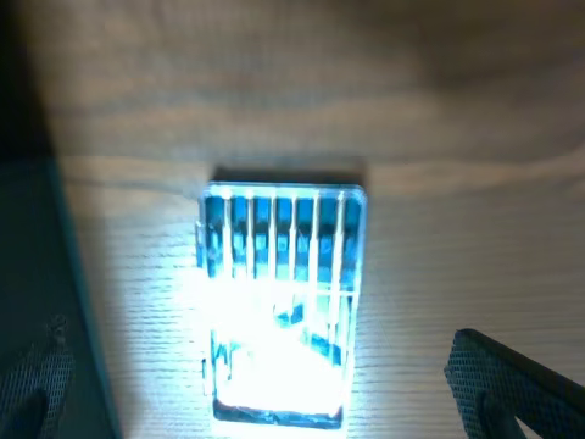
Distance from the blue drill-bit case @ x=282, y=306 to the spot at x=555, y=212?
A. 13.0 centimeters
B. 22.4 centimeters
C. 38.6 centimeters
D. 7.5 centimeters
A
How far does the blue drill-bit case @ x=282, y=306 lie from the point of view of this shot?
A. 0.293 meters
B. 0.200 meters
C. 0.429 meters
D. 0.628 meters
B
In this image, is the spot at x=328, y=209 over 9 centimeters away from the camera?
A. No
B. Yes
B
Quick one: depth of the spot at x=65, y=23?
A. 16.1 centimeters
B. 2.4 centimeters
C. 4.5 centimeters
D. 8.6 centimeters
A
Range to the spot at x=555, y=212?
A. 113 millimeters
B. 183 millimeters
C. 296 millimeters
B
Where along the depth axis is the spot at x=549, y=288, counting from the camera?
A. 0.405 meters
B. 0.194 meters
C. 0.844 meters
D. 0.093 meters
B
